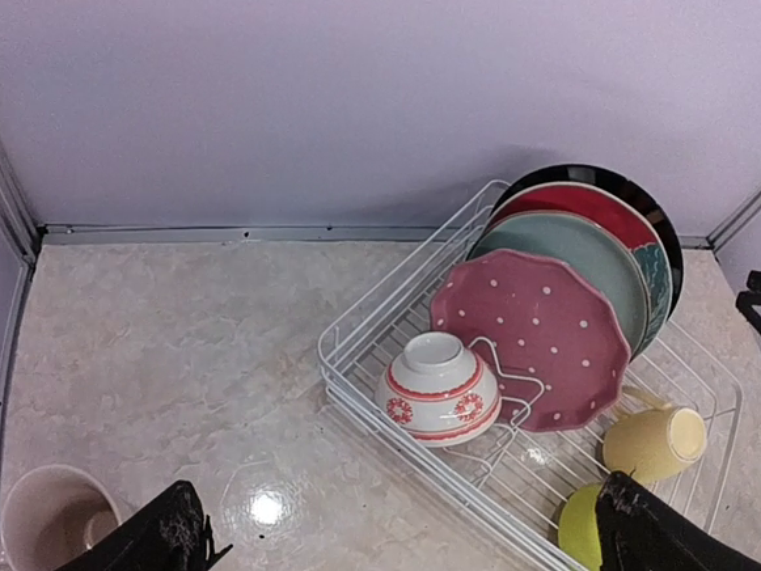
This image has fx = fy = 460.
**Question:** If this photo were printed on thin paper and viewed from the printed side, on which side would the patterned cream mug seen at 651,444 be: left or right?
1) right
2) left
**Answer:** 1) right

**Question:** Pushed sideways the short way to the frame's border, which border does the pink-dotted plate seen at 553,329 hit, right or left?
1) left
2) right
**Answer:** 2) right

